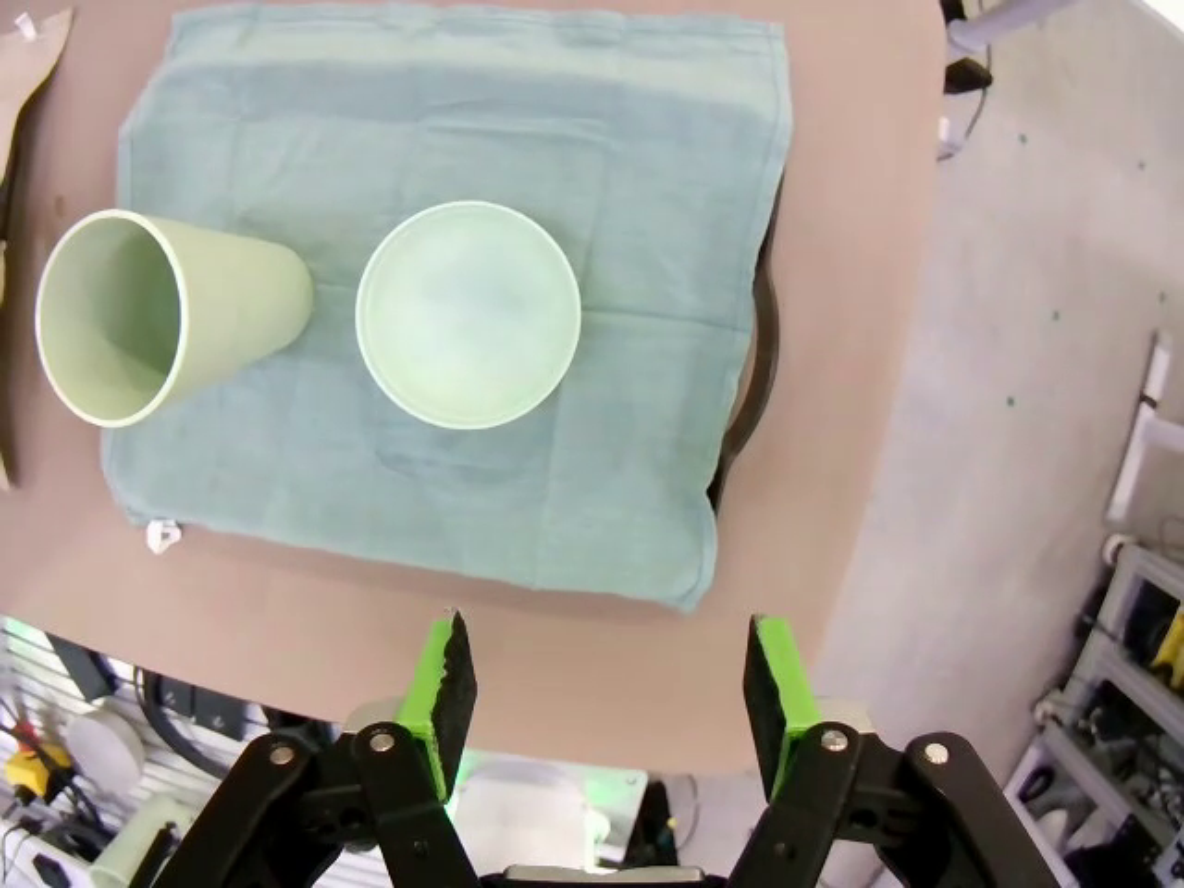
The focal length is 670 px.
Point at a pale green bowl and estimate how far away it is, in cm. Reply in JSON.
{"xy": [467, 291], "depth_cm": 34.3}
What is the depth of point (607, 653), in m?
0.44
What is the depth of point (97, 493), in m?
0.40
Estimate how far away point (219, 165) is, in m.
0.34
